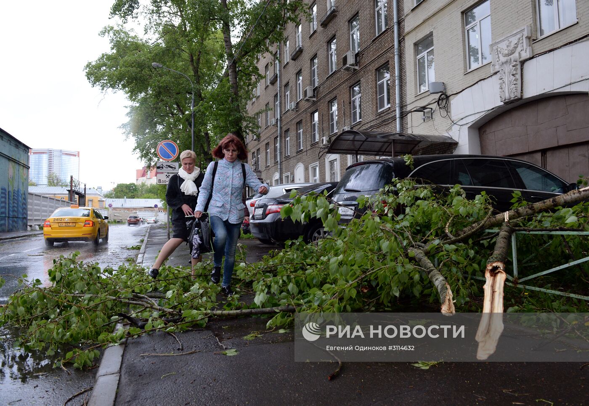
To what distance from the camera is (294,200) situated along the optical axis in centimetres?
337

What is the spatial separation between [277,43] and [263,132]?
42.1ft

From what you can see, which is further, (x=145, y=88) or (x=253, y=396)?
(x=145, y=88)

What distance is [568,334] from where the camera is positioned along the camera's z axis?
3.06 metres

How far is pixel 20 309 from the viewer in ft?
11.3

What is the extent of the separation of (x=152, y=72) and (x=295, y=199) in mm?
27046

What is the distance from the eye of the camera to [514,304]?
356 cm

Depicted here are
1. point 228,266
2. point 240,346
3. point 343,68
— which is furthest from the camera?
point 343,68

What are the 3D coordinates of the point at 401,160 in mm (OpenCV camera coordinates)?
(1547, -614, 6051)

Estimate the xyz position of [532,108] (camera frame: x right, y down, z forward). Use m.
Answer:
(6.10, -2.41, 10.71)

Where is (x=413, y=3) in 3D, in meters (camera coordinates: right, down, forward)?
(4.32, -7.20, 15.15)

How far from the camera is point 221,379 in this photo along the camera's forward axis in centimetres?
264

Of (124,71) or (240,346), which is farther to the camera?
(124,71)

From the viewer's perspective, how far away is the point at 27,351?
3.31 metres

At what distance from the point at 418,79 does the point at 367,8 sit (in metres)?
5.10

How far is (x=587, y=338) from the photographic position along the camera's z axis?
297cm

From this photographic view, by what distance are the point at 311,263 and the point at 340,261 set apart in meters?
1.14

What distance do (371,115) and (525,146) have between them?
7.56m

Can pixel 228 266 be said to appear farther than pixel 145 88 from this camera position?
No

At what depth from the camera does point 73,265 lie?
4160mm

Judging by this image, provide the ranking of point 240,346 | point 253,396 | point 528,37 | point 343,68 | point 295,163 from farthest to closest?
point 295,163
point 343,68
point 528,37
point 240,346
point 253,396

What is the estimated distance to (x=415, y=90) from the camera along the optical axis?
1495 centimetres

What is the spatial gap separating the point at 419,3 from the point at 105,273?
14193mm
